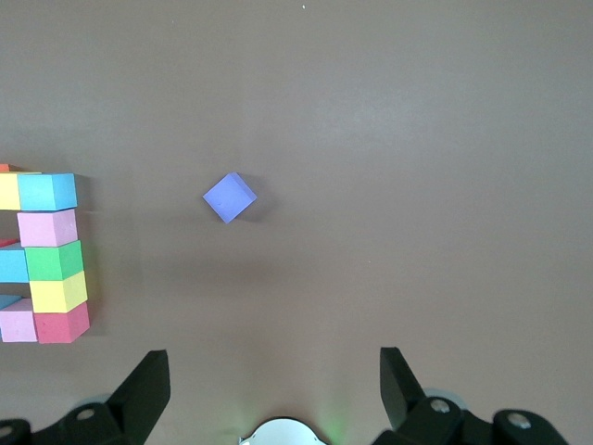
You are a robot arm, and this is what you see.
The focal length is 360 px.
Is the green block at (48, 263) too wide relative to a 40mm gripper opening?
Answer: yes
Picture-wise, does getting the pink cube at (17, 324) to the pink block at (44, 229) require moving it down or up?
Answer: up
For moving the light blue block at (232, 195) to the pink cube at (17, 324), state the direction in the image: up or down.
Answer: down
Considering the location of the green block at (48, 263), what displacement along the camera's left/right, up/down and forward/back would the pink cube at (17, 324) need to reach it?
Answer: right 70mm, up 110mm, back 19mm
Using the light blue block at (232, 195) as the anchor, say whether the pink block at (44, 229) is right or left of it in the image.
Answer: left
Does the pink block at (44, 229) have a width larger than 40mm?
Answer: yes
Would the light blue block at (232, 195) be narrow enough for fingers opened to 130mm?
Answer: yes
